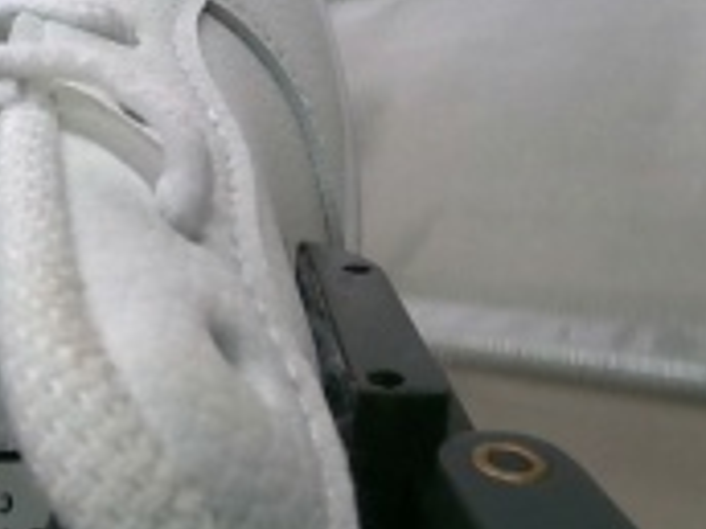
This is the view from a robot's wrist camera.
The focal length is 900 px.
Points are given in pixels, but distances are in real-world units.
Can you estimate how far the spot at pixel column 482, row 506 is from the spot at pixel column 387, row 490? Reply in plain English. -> Close to 0.5 inches.
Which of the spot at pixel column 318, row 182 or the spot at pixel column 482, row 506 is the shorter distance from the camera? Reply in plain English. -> The spot at pixel column 482, row 506 sits closer.
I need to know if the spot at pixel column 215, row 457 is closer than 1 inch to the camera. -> no
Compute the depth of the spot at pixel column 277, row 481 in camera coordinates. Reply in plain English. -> Estimated at 2.6 inches.
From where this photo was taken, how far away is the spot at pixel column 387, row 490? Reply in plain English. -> About 3.3 inches.
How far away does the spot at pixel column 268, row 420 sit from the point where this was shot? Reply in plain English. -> Depth: 2.7 inches.
